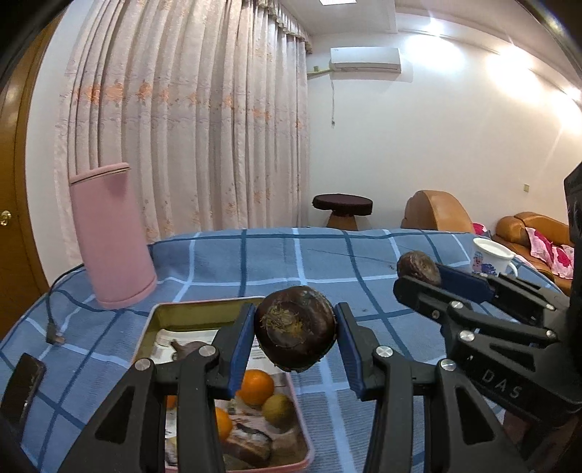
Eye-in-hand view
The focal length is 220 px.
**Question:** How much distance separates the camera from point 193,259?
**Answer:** 0.404 metres

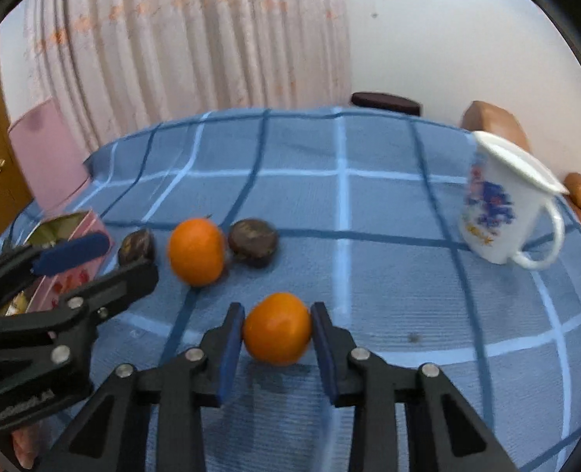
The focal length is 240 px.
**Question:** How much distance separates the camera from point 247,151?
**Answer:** 0.304 metres

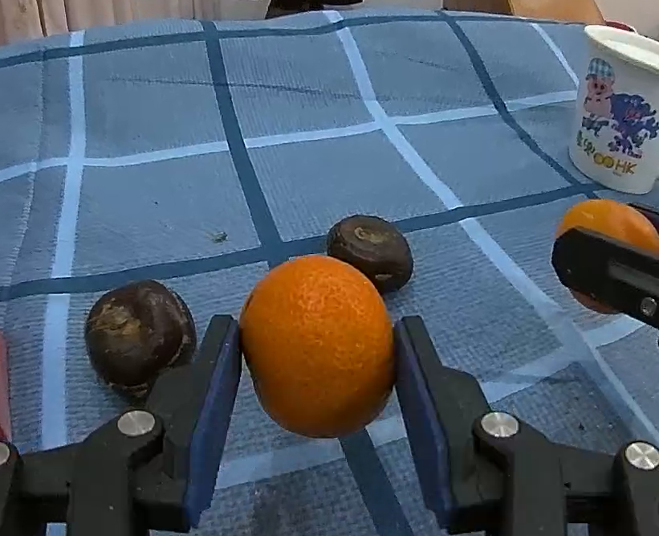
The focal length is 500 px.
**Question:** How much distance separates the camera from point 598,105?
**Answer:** 0.279 metres

